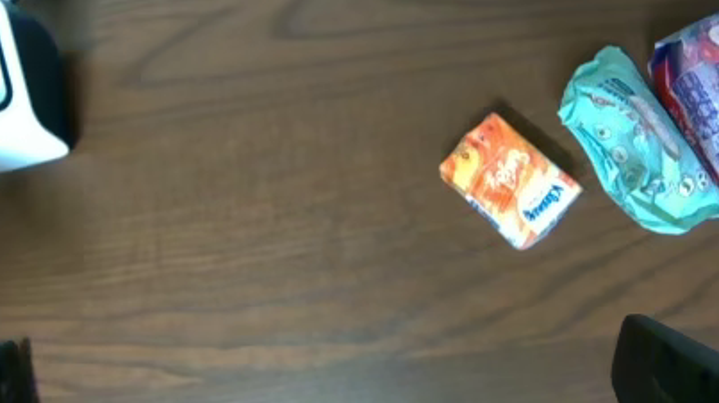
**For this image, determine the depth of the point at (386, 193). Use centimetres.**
41.3

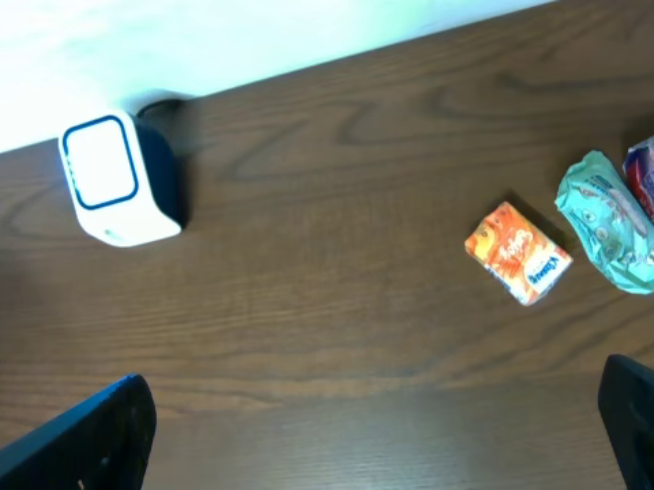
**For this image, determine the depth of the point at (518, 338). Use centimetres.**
36.2

